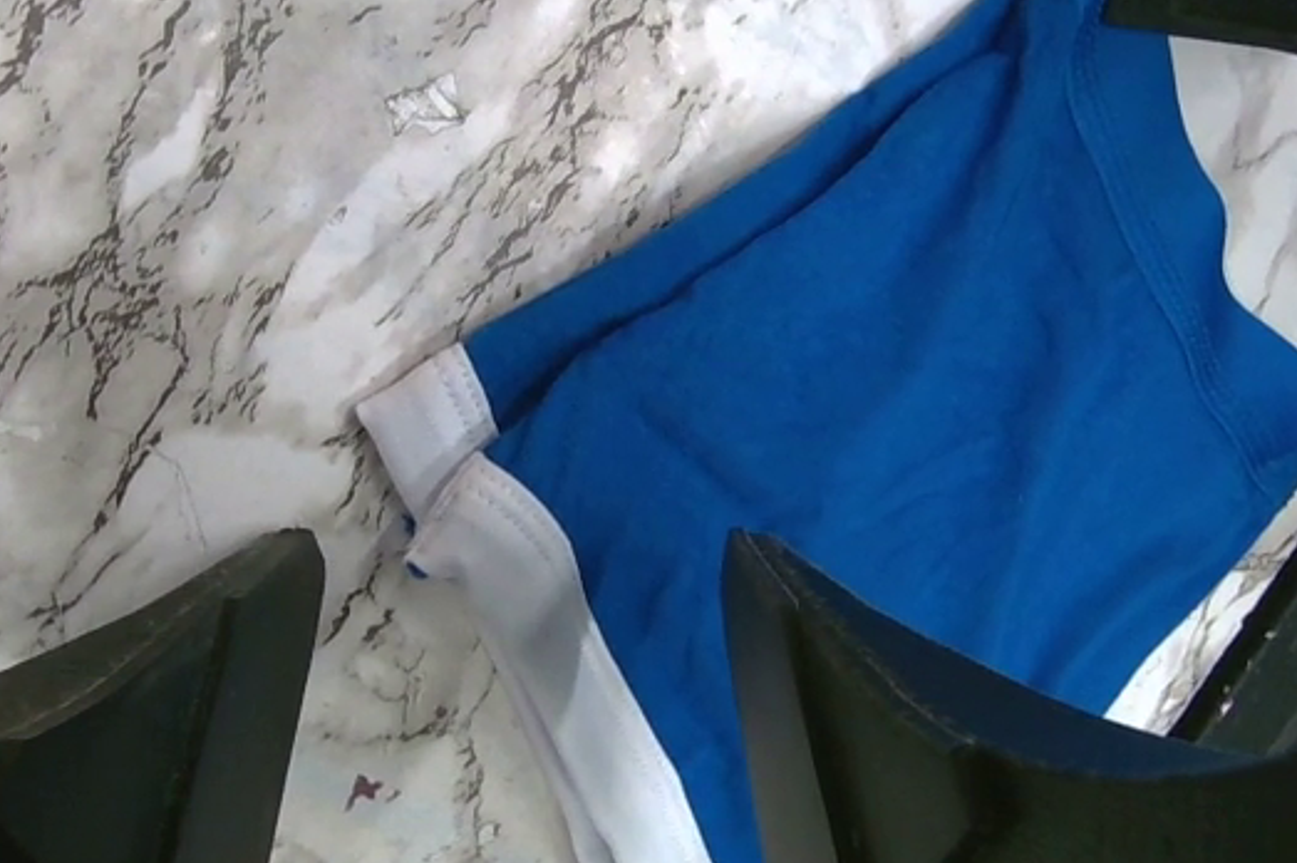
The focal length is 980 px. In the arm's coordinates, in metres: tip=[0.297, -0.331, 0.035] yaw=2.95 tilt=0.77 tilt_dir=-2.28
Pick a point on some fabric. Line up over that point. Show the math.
Fabric: at (946, 353)
Where the gripper would land: (500, 542)
Gap right in the picture ~ 0.096 m
Gap up in the picture ~ 0.025 m
Picture right, in the arm's axes = (cos(yaw), sin(yaw)) = (cos(2.95), sin(2.95)) = (-0.982, 0.190)
Picture up, in the arm's axes = (-sin(yaw), cos(yaw)) = (-0.190, -0.982)
Move = gap right * picture right + gap up * picture up = 0.096 * (-0.982, 0.190) + 0.025 * (-0.190, -0.982) = (-0.099, -0.006) m
Goal = tip + move = (0.297, -0.331) + (-0.099, -0.006) = (0.198, -0.337) m
Distance to move = sqrt((-0.099)**2 + (-0.006)**2) = 0.099 m
Lined up already (within 0.02 m)? 0.099 >= 0.02, so no
